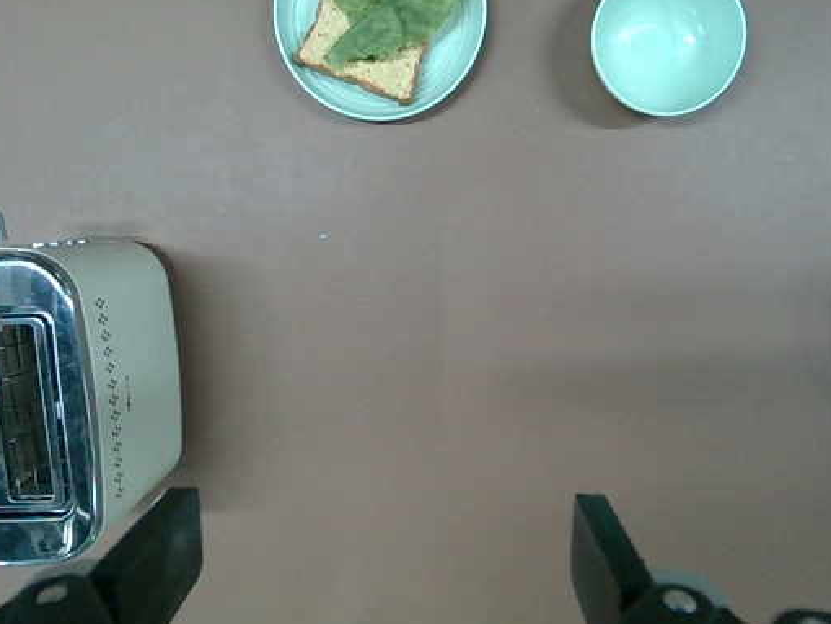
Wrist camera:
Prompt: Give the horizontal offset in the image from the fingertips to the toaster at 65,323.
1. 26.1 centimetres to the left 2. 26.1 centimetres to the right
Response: 1. 26.1 centimetres to the left

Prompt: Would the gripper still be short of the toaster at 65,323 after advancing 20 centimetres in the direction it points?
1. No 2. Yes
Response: 2. Yes

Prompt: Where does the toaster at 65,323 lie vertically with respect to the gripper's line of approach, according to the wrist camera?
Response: 0.9 centimetres up

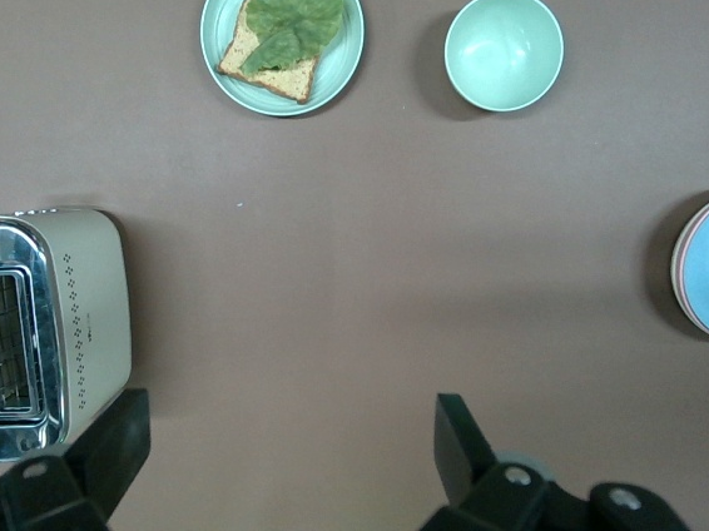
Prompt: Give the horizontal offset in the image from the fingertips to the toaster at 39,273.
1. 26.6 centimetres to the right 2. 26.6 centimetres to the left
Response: 2. 26.6 centimetres to the left

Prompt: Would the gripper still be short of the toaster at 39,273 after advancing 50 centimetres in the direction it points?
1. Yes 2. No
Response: 2. No

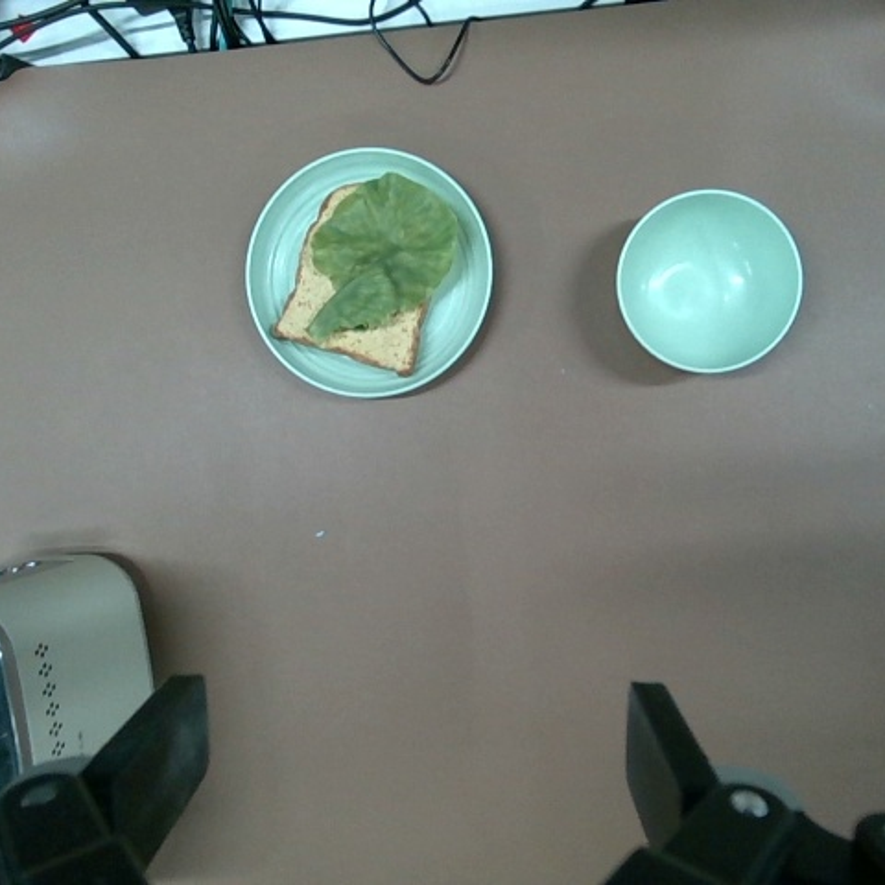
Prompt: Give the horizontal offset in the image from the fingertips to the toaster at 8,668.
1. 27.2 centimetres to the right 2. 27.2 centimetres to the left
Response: 2. 27.2 centimetres to the left

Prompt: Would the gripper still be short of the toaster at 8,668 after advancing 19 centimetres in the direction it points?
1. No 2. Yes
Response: 2. Yes

